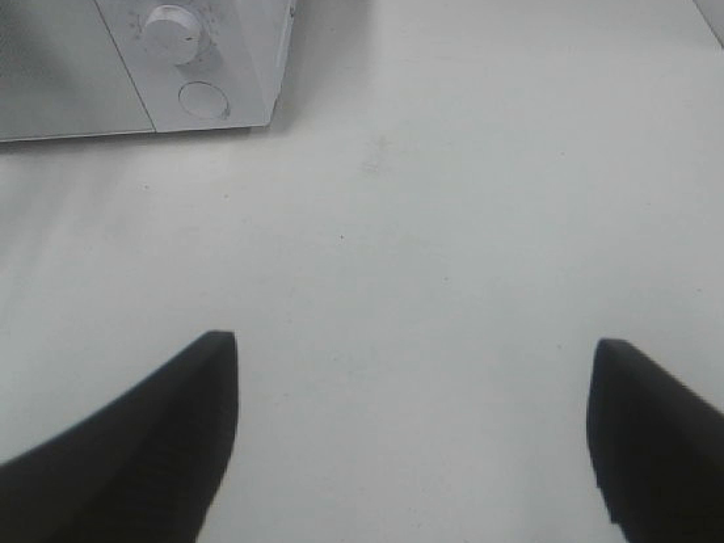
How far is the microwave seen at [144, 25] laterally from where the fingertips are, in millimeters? Roughly 182 millimeters left for the microwave seen at [144, 25].
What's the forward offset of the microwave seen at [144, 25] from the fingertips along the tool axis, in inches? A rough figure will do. Approximately 15 inches.
